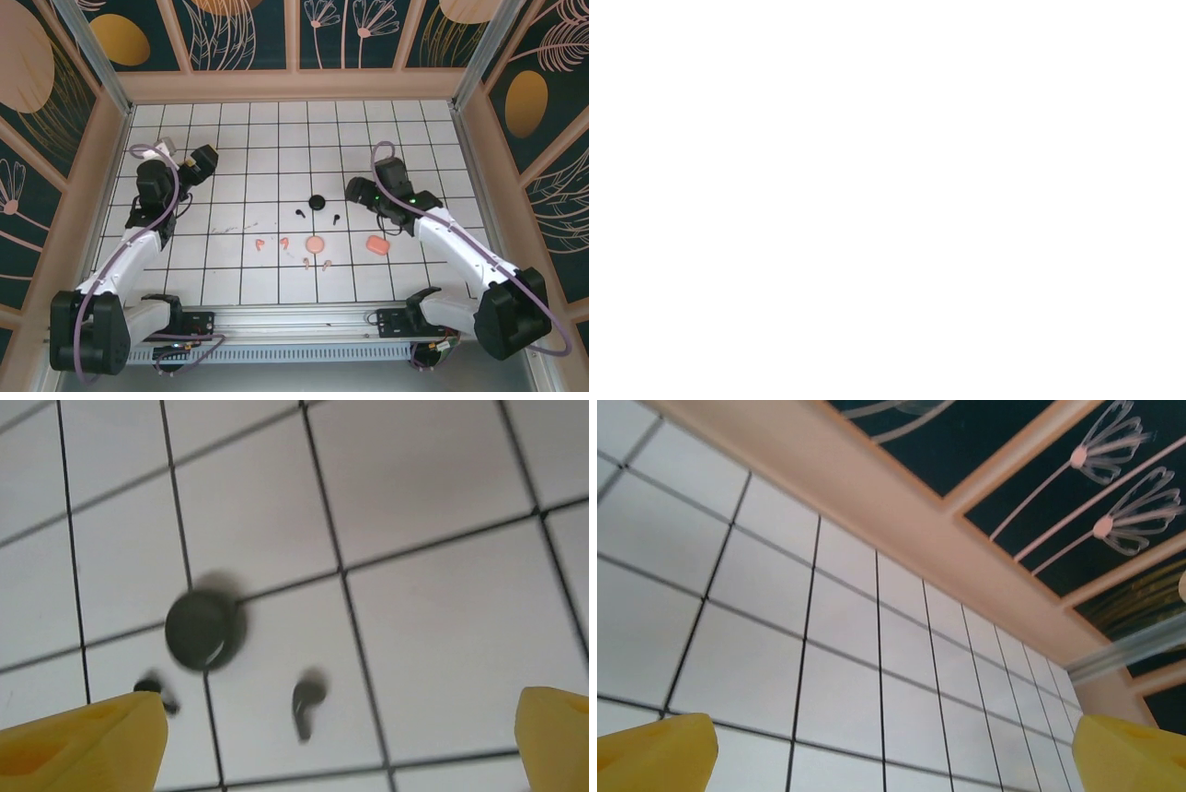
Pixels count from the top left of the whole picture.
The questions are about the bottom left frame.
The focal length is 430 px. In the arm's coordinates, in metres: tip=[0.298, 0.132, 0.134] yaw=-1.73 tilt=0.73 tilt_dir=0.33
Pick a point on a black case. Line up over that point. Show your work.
Black case: at (203, 628)
Spot straight below the gripper: (439, 663)
Offset right in the image ~ -0.128 m
Offset up in the image ~ 0.019 m
Image right, in the arm's axes = (cos(yaw), sin(yaw)) = (cos(-1.73), sin(-1.73)) = (-0.159, -0.987)
Image up, in the arm's axes = (-sin(yaw), cos(yaw)) = (0.987, -0.159)
Move = offset right * image right + offset up * image up = -0.128 * (-0.159, -0.987) + 0.019 * (0.987, -0.159) = (0.039, 0.123) m
Goal = tip + move = (0.298, 0.132) + (0.039, 0.123) = (0.337, 0.255) m
Length of the move = sqrt(0.039**2 + 0.123**2) = 0.129 m
Lined up before moving (within 0.02 m)? 0.129 >= 0.02, so no
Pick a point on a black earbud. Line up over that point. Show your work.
Black earbud: at (306, 701)
Spot straight below the gripper: (439, 663)
Offset right in the image ~ -0.070 m
Offset up in the image ~ -0.020 m
Image right, in the arm's axes = (cos(yaw), sin(yaw)) = (cos(-1.73), sin(-1.73)) = (-0.159, -0.987)
Image up, in the arm's axes = (-sin(yaw), cos(yaw)) = (0.987, -0.159)
Move = offset right * image right + offset up * image up = -0.070 * (-0.159, -0.987) + (-0.020) * (0.987, -0.159) = (-0.009, 0.072) m
Goal = tip + move = (0.298, 0.132) + (-0.009, 0.072) = (0.289, 0.204) m
Length of the move = sqrt((-0.009)**2 + 0.072**2) = 0.073 m
Lined up before moving (within 0.02 m)? 0.073 >= 0.02, so no
